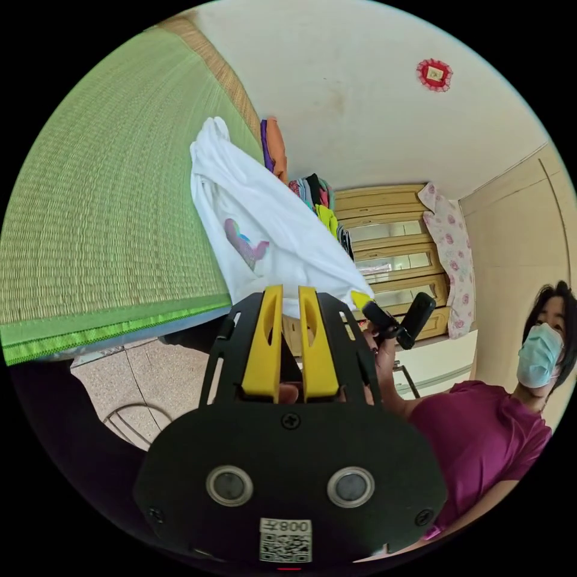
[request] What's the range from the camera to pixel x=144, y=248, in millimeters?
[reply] About 171 millimeters.
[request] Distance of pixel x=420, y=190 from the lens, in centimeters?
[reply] About 157.2 centimeters.
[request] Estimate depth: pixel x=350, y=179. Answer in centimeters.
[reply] About 166.3 centimeters.
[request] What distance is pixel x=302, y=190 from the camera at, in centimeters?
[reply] About 142.3 centimeters.
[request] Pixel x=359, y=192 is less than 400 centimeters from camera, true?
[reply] Yes.
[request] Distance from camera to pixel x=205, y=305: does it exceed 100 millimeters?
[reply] Yes.
